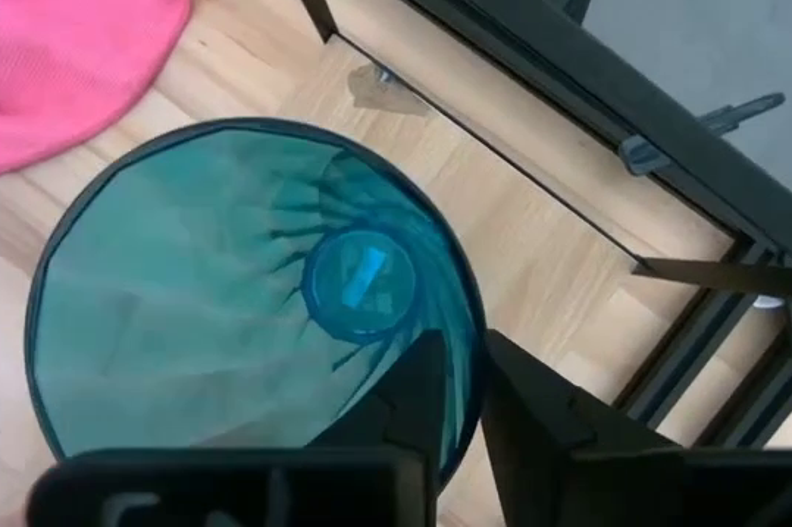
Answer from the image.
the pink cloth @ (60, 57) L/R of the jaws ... left
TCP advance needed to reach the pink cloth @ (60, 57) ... 208 mm
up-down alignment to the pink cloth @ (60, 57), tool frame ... up by 73 mm
